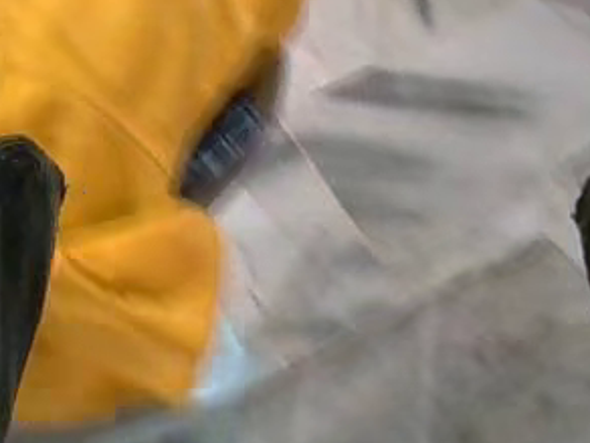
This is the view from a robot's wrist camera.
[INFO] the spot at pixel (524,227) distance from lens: 120.8 centimeters.
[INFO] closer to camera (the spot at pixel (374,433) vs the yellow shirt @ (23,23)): The yellow shirt @ (23,23).
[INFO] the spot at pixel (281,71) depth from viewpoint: 36.9 centimeters.
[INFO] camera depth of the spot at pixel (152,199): 27.5 centimeters.
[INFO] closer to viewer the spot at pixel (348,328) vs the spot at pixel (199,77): The spot at pixel (199,77).
